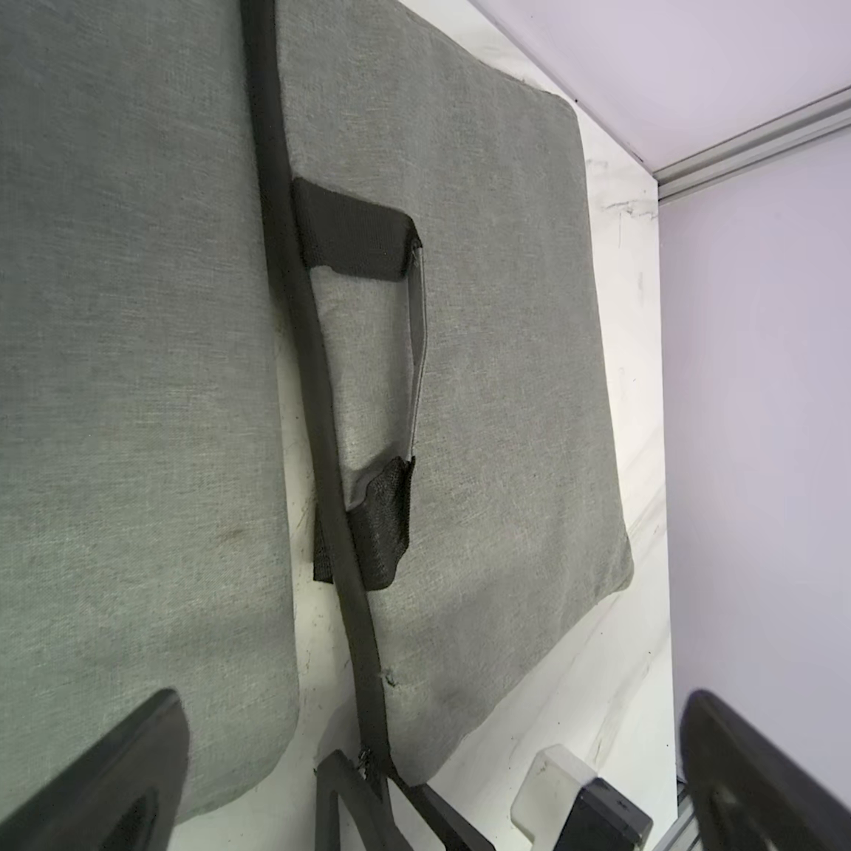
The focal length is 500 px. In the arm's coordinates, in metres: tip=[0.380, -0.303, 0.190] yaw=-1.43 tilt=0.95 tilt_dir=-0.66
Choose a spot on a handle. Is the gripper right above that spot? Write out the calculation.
Handle: at (414, 369)
Spot straight below the gripper: (206, 619)
Offset right in the image ~ 0.098 m
Offset up in the image ~ 0.105 m
Image right, in the arm's axes = (cos(yaw), sin(yaw)) = (cos(-1.43), sin(-1.43)) = (0.140, -0.990)
Image up, in the arm's axes = (-sin(yaw), cos(yaw)) = (0.990, 0.140)
Move = offset right * image right + offset up * image up = 0.098 * (0.140, -0.990) + 0.105 * (0.990, 0.140) = (0.118, -0.082) m
Goal = tip + move = (0.380, -0.303) + (0.118, -0.082) = (0.498, -0.385) m
Distance to move = sqrt(0.118**2 + (-0.082)**2) = 0.144 m
Lined up (within 0.02 m)? 0.144 >= 0.02, so no
